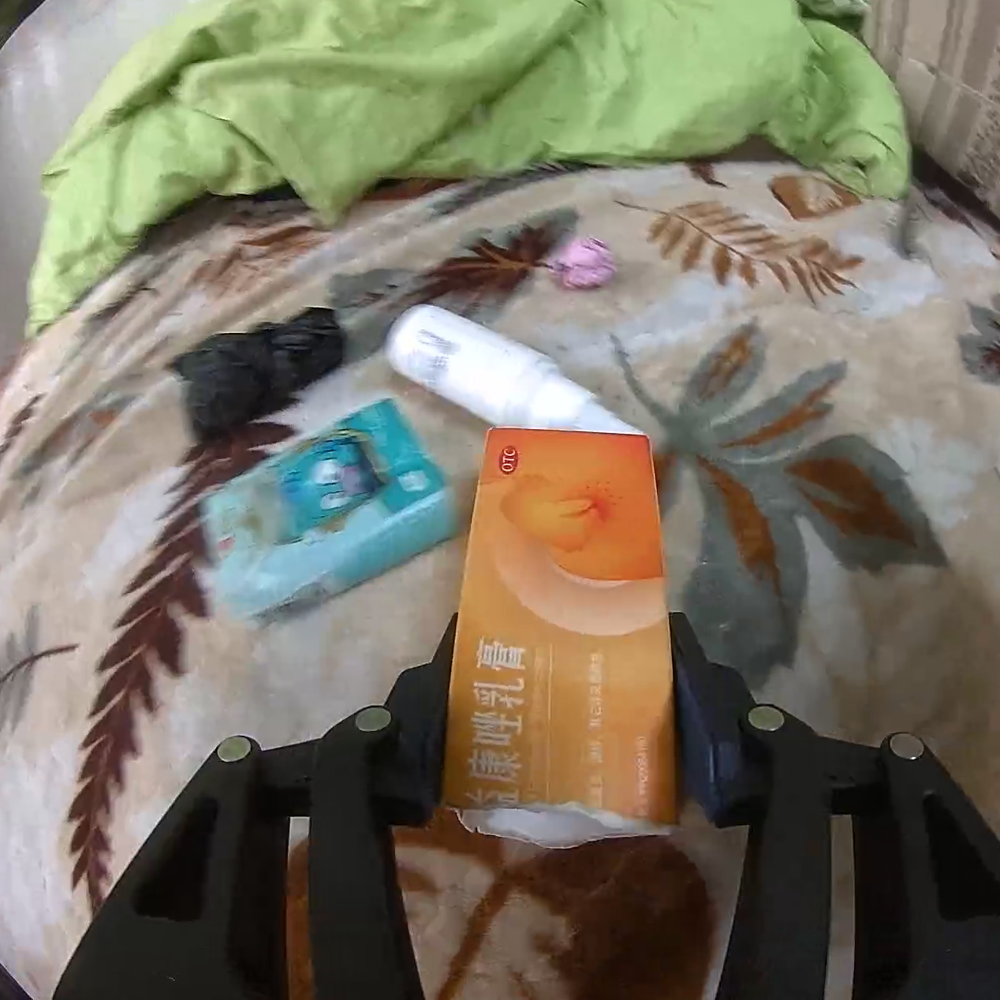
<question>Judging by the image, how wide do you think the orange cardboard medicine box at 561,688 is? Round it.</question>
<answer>Approximately 2 inches.</answer>
